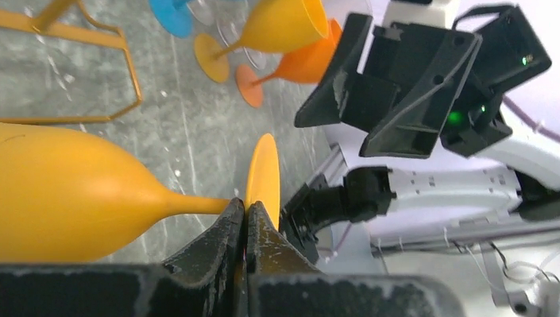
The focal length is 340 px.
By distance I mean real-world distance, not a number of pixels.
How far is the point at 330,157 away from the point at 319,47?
0.385 m

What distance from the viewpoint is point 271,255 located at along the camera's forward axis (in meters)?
0.084

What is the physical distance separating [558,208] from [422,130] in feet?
1.272

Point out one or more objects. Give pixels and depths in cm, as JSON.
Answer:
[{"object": "bowl", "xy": [29, 193], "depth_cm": 15.2}]

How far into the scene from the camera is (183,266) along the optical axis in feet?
0.242

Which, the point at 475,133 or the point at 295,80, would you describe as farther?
the point at 295,80

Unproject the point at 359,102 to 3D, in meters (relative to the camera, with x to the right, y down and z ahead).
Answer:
(0.073, -0.052, 0.321)

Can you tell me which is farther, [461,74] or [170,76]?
[170,76]

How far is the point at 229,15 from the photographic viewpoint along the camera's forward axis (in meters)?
0.575

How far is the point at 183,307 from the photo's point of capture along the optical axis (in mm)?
46

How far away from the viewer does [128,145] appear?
0.327 meters

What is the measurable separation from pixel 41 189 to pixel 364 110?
0.848ft

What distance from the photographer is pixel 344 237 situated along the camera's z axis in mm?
747

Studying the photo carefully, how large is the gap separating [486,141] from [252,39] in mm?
297

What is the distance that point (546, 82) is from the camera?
0.687m

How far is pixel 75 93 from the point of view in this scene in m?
0.292

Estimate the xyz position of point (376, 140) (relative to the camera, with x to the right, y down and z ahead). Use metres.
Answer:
(0.067, -0.013, 0.243)

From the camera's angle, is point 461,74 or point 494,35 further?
point 494,35
